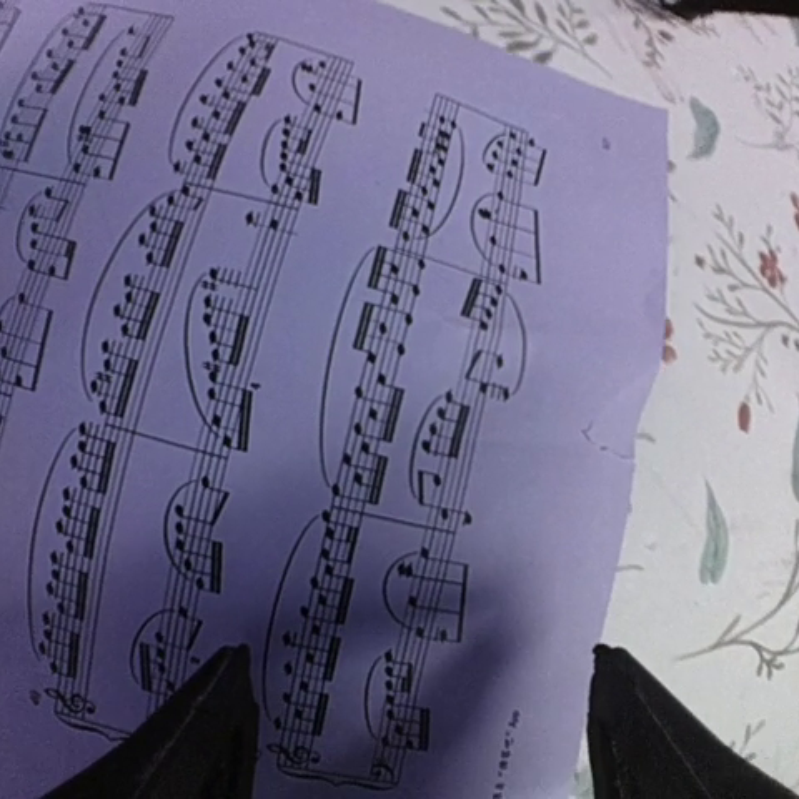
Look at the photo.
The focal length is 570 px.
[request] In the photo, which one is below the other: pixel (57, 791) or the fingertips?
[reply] pixel (57, 791)
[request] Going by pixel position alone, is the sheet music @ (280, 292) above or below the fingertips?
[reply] above
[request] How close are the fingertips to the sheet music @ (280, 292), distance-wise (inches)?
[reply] 3.0 in
